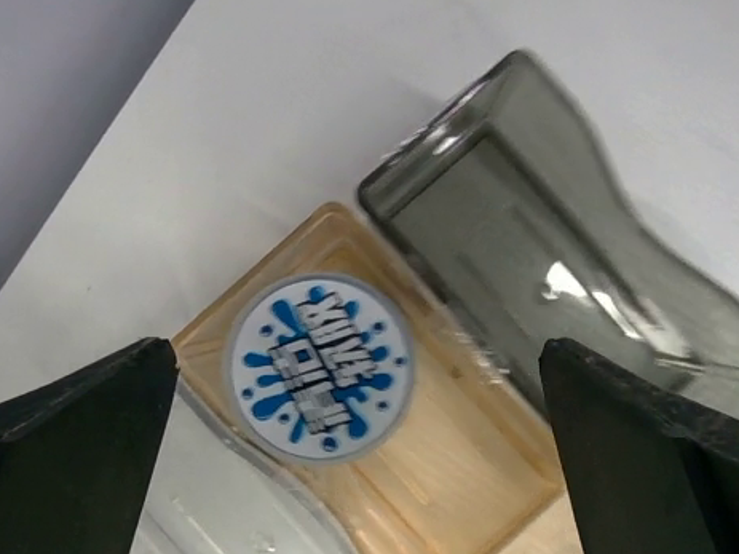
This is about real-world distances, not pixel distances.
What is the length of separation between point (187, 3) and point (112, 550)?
10.00 inches

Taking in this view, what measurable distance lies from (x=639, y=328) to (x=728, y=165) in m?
0.084

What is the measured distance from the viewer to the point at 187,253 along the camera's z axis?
0.915 ft

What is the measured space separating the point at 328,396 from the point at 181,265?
0.370 feet

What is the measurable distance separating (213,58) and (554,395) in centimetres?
22.1

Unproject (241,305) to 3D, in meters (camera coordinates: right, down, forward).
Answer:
(-0.043, 0.010, 0.210)

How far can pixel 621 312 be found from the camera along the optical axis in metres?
0.273

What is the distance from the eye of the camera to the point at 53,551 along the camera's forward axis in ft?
0.322

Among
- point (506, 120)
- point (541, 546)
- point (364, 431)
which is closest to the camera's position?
point (364, 431)

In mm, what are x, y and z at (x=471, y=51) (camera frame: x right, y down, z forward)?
(46, -101, 281)

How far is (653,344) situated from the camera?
272 millimetres

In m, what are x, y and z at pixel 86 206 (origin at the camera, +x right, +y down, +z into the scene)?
(-0.126, -0.031, 0.281)

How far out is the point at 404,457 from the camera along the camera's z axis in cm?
27.1

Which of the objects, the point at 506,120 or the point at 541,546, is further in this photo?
the point at 541,546

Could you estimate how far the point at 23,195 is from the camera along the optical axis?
11.10 inches

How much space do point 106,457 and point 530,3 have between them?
259mm

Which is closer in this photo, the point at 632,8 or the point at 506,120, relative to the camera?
the point at 506,120

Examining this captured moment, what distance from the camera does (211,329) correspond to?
0.690 feet

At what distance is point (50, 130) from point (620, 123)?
0.840 ft

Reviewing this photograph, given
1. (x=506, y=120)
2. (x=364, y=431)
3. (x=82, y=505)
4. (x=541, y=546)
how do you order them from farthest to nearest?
(x=541, y=546) → (x=506, y=120) → (x=364, y=431) → (x=82, y=505)

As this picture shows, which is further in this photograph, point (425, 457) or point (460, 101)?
point (425, 457)

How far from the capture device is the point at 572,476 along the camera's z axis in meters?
0.129

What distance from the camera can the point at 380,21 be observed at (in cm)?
28.3
